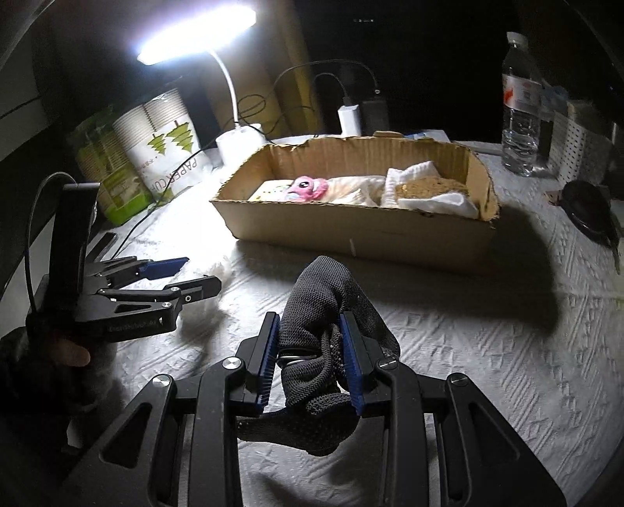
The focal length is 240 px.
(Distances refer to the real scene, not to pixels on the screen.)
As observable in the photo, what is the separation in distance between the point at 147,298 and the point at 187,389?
0.370 feet

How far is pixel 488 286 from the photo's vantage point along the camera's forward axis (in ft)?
0.53

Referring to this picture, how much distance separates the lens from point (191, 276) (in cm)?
20.9

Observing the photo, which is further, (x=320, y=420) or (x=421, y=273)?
(x=421, y=273)

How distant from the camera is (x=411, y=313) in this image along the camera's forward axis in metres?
0.17

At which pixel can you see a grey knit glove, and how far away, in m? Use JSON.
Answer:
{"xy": [324, 312], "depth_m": 0.115}

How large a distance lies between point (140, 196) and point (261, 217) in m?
0.38

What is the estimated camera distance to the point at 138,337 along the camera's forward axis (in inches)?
4.86

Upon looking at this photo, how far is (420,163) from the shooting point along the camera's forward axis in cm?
22.6

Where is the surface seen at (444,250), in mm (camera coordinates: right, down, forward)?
(103, -3, 163)

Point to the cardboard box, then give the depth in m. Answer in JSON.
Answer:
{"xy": [359, 234], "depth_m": 0.186}

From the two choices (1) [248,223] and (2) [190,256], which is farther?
(2) [190,256]

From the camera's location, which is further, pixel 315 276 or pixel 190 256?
pixel 190 256

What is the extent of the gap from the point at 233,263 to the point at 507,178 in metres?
0.39

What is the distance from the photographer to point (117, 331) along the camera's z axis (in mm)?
112

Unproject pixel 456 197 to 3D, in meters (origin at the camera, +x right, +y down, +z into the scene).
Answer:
(0.087, -0.034, 0.119)

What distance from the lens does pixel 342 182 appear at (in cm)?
25.4

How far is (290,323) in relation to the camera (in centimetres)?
11.3

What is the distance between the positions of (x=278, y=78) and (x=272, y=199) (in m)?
0.43
